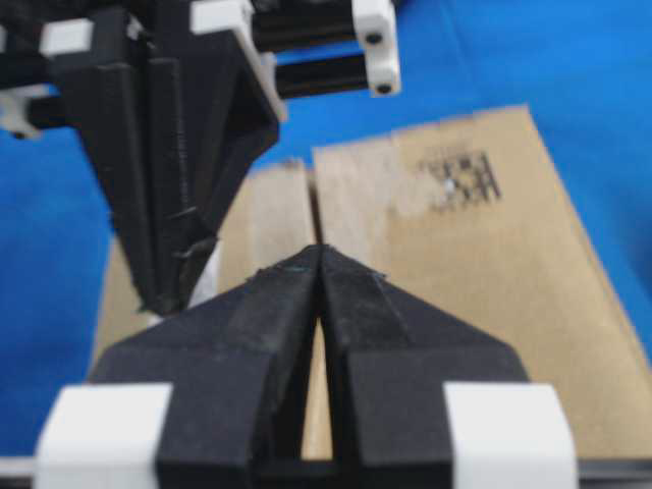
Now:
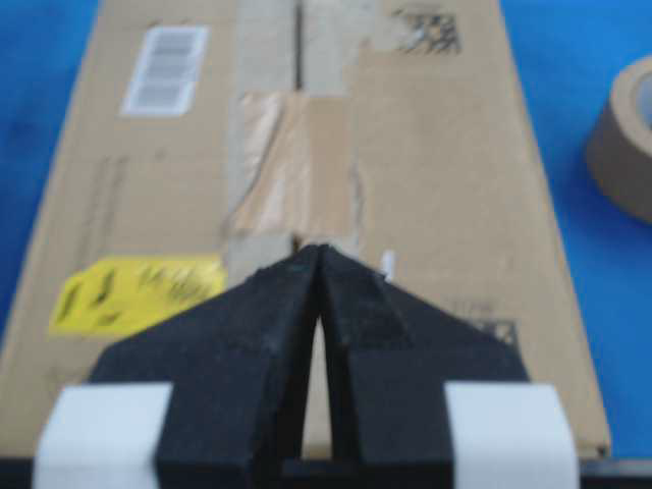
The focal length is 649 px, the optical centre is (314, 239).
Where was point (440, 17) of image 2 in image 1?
[470, 159]
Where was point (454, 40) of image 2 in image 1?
[491, 183]
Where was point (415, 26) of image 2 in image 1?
[443, 177]
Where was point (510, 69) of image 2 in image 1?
[564, 205]
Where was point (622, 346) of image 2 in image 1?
out of view
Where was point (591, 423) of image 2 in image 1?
out of view
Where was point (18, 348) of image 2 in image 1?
out of view
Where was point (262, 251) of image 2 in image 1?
out of view
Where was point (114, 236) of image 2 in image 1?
out of view
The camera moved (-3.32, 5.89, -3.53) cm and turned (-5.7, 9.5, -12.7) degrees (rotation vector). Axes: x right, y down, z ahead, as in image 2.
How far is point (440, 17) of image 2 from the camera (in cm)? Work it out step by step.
Same point in image 1: (470, 159)
Lens distortion: small
Without the rotation = (470, 159) rotated by (5.7, -9.5, 12.7) degrees = (382, 120)
Parallax in y = 120 − 17 = 103 px
Pixels from centre = 120 − 239 = -119 px
Depth = (focal length × move down − pixels from centre × move ahead) ÷ parallax = (649 × 5.89 − (-119) × (-3.53)) ÷ 103 = (3822.61 − 420.07) ÷ 103 = 3402.54 ÷ 103 = 33.0 cm
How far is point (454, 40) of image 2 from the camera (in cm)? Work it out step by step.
Same point in image 1: (491, 183)
Lens distortion: small
Without the rotation = (491, 183) rotated by (5.7, -9.5, 12.7) degrees = (396, 148)
Parallax in y = 148 − 40 = 108 px
Pixels from centre = 148 − 239 = -91 px
Depth = (focal length × move down − pixels from centre × move ahead) ÷ parallax = (649 × 5.89 − (-91) × (-3.53)) ÷ 108 = (3822.61 − 321.23) ÷ 108 = 3501.38 ÷ 108 = 32.4 cm
